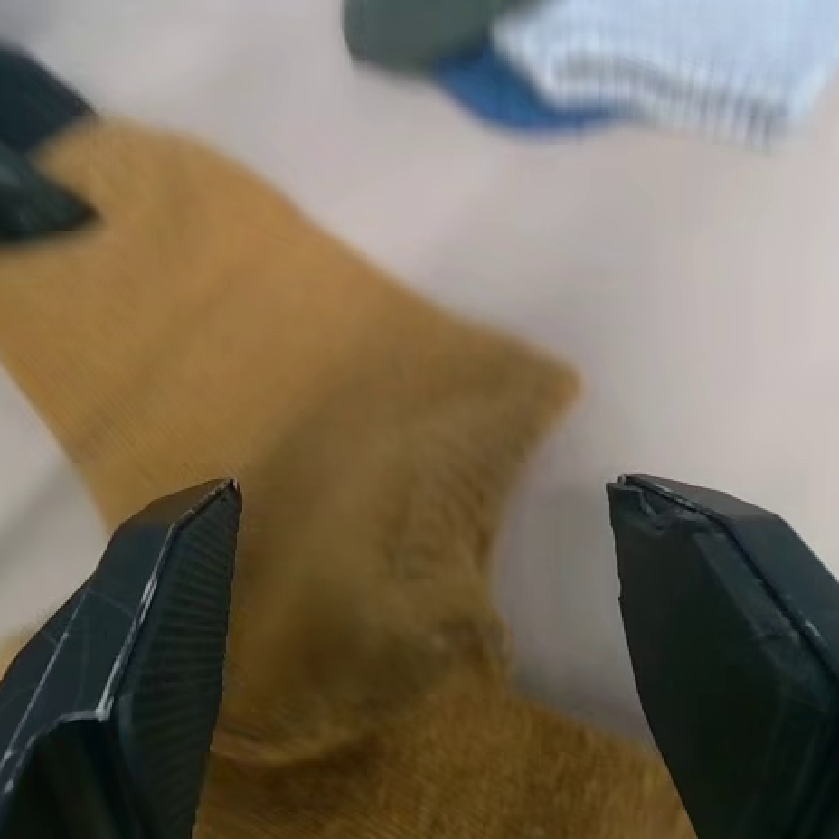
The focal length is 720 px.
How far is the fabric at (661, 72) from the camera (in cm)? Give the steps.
Physical size ≈ 7.5 cm
Edges: (521, 72), (832, 72)
Size in the image = 832 - 521 = 311 px
Distance from the camera = focal length × physical size / size in the image = 720 × 7.5 / 311 = 17.4 cm
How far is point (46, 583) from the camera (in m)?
0.13
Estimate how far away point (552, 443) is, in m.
0.13
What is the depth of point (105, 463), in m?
0.14
